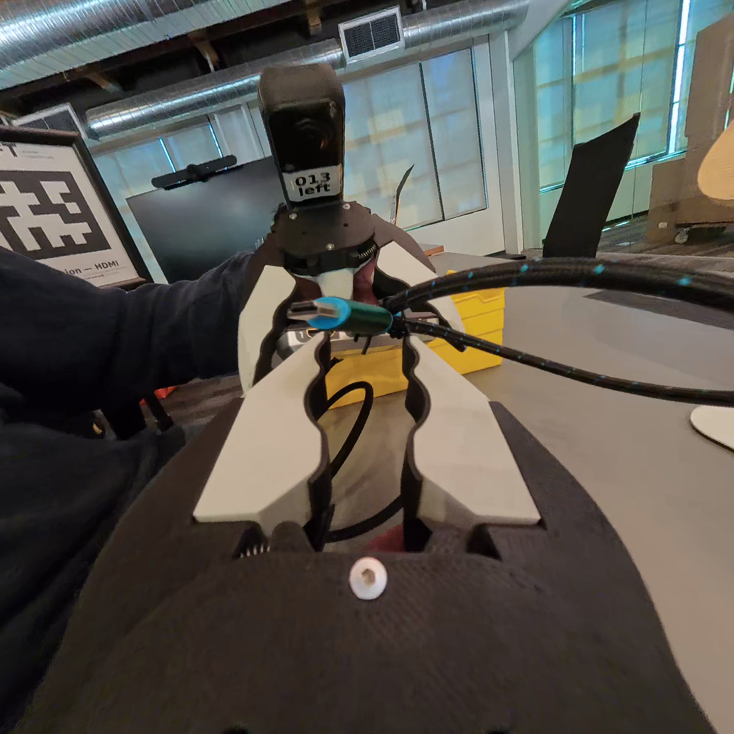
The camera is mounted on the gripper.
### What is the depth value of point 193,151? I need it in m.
4.256m

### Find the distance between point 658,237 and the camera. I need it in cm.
329.8cm

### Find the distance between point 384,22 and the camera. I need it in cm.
334.6cm

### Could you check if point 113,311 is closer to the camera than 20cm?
no

